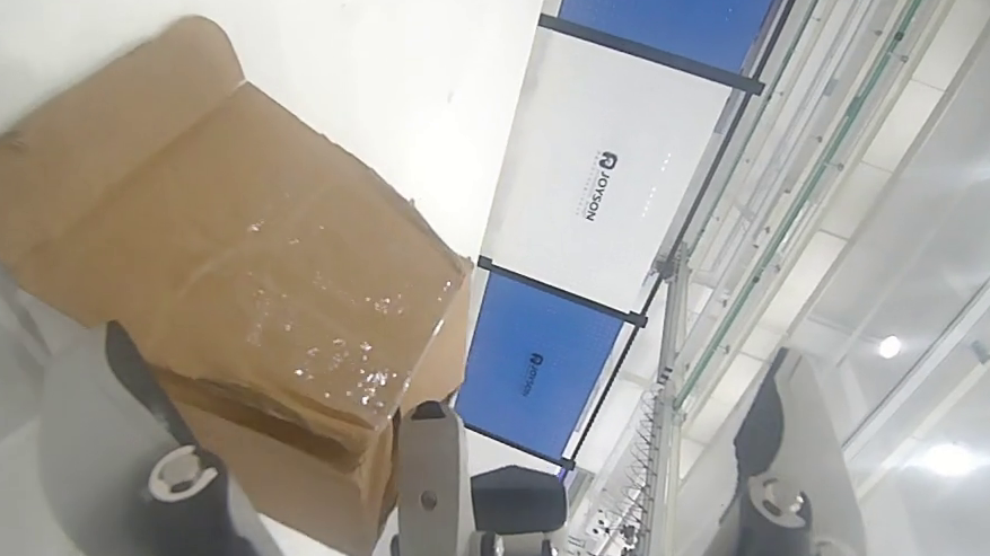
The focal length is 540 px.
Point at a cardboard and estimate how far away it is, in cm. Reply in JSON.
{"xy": [285, 292], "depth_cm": 12.6}
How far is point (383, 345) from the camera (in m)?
0.131
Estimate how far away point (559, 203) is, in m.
3.206
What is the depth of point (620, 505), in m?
6.647
